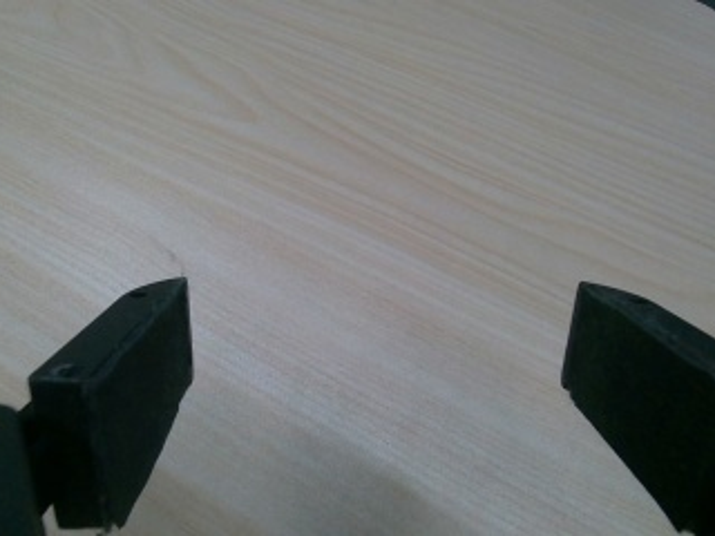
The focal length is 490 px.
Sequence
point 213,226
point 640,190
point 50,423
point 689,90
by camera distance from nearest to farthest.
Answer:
point 50,423 < point 213,226 < point 640,190 < point 689,90

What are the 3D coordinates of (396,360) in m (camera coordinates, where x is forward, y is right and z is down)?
(0.154, 0.012, 0.029)

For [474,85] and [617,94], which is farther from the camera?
[617,94]

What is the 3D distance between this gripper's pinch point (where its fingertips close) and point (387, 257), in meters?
0.07

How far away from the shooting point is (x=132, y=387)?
0.230 feet

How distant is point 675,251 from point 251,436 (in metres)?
0.20

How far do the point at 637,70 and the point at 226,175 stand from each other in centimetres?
27.5

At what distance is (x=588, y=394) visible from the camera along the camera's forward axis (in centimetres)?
9.2

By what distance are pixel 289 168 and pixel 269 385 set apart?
9.1 cm

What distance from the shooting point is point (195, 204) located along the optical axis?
172 millimetres

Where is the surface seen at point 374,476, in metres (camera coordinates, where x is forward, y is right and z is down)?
(0.132, 0.004, 0.057)

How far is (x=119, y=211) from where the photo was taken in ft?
0.53

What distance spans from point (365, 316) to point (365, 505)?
5.8 centimetres

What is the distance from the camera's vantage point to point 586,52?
312 millimetres

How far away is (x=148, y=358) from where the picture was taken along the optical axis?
7.6 centimetres

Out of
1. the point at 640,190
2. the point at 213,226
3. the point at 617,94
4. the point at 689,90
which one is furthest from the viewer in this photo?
the point at 689,90

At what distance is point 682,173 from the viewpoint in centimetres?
25.5

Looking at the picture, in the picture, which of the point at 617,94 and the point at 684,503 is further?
the point at 617,94

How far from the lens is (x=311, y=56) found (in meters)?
0.24

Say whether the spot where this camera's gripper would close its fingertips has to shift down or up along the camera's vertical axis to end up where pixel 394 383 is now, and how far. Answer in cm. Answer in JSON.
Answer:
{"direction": "down", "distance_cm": 2.9}

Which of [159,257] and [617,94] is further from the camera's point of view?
[617,94]

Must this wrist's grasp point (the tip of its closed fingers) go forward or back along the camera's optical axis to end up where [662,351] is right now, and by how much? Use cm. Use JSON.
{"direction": "back", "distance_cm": 3.7}

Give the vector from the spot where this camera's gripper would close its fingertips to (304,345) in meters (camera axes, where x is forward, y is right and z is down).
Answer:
(0.037, -0.019, 0.017)

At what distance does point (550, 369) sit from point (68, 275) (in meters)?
0.16

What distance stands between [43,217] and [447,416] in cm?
14.4

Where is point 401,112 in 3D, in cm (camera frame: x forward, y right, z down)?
(23.2, 2.0, -7.4)

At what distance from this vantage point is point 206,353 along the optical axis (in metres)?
0.14
